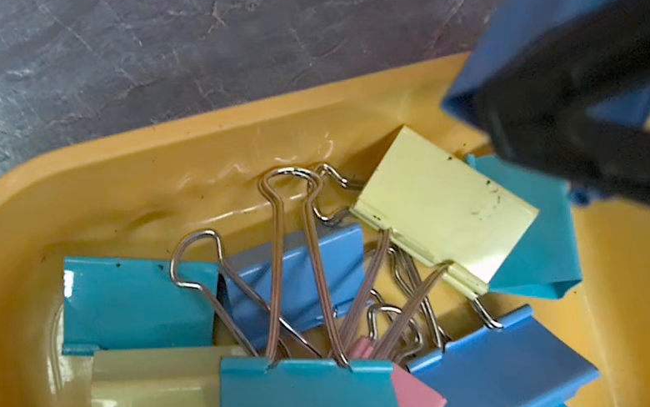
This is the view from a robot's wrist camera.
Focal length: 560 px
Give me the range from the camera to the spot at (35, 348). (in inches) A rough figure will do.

7 inches

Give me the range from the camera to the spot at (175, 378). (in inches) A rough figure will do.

6 inches

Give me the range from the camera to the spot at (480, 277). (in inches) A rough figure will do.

8 inches

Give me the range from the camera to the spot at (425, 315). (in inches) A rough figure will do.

9 inches

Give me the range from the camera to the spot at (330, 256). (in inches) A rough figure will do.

8 inches

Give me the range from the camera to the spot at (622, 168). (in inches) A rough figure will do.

4 inches

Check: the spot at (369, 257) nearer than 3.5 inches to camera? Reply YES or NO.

NO

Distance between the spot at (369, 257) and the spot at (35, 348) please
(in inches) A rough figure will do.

5 inches

